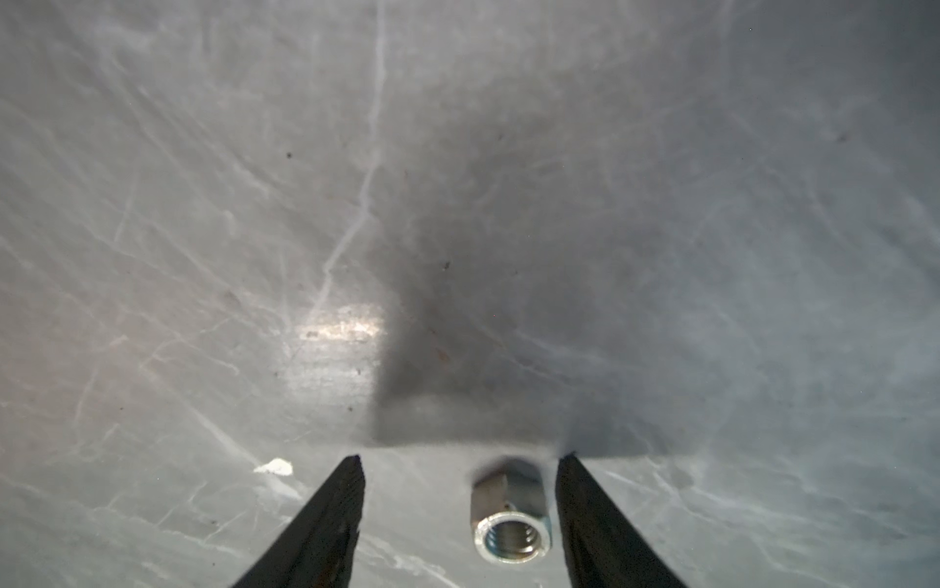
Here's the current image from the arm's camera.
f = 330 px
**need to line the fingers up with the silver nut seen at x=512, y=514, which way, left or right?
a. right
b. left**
a.

